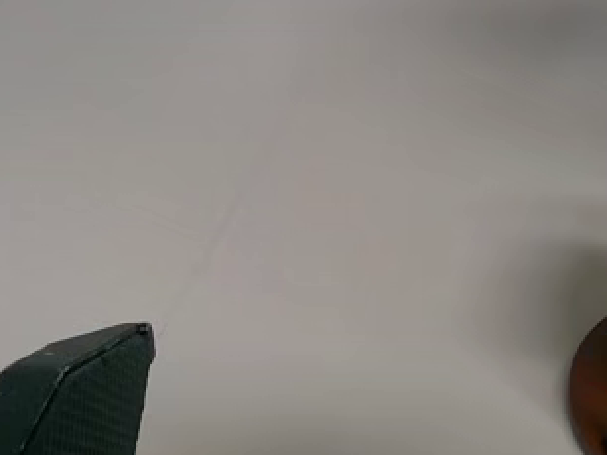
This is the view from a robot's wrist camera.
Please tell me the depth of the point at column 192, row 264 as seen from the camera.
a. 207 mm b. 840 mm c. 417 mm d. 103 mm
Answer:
c
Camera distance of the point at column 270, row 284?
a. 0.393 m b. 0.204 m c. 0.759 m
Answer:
a
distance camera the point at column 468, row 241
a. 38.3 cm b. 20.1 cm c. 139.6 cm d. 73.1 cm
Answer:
a
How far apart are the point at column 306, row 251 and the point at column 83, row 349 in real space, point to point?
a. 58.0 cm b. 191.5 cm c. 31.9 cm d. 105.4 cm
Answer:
c
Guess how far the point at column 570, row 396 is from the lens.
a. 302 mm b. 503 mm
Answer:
a
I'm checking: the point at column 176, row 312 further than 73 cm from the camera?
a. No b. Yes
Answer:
a
